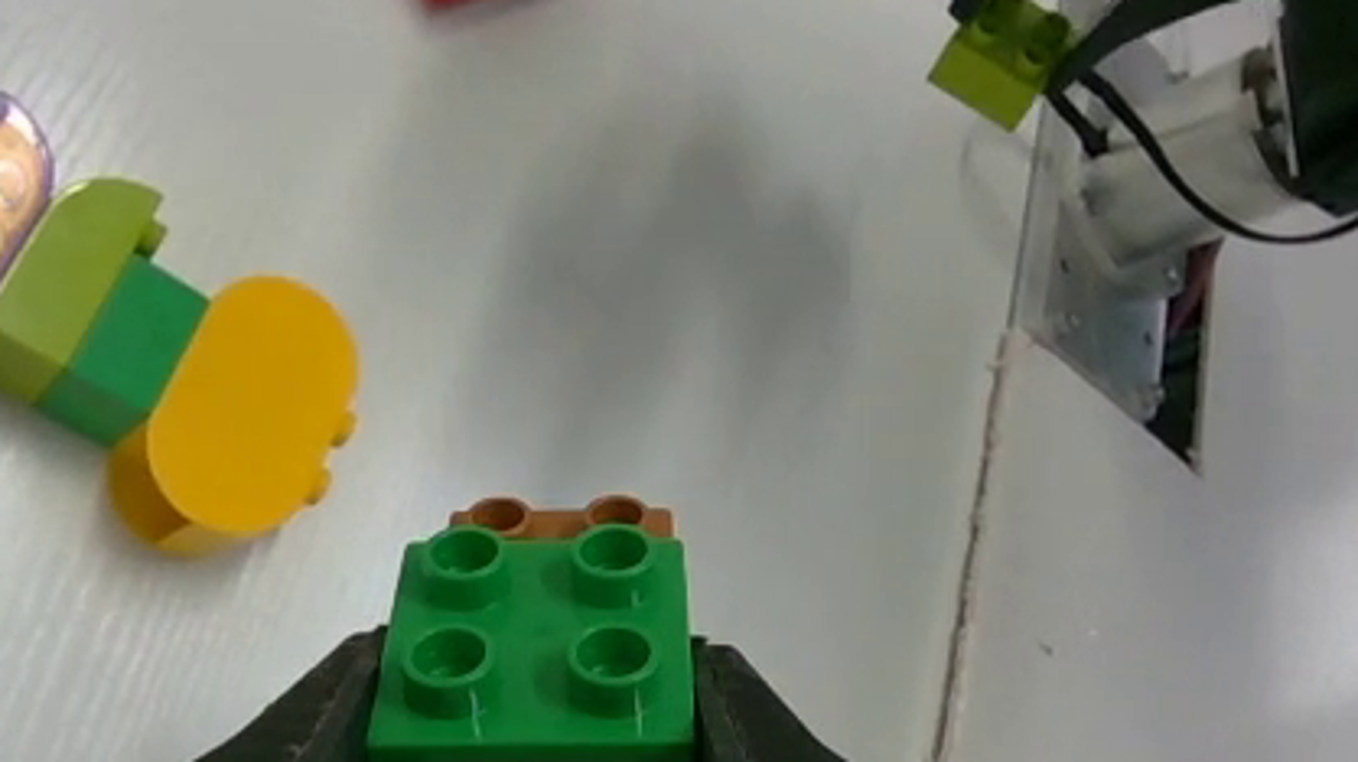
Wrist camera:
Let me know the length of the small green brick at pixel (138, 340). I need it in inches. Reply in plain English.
The actual length of the small green brick at pixel (138, 340) is close to 1.6 in.
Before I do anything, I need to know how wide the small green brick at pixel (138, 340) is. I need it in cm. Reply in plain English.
To grasp the small green brick at pixel (138, 340), the gripper must open about 1.8 cm.
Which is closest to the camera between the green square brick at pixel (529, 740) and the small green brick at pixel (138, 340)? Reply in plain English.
Checking the green square brick at pixel (529, 740) against the small green brick at pixel (138, 340), the one with less depth is the green square brick.
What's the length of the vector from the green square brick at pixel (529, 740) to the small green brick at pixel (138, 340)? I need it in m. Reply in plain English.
In the real scene, the green square brick at pixel (529, 740) and the small green brick at pixel (138, 340) are separated by 0.186 m, point to point.
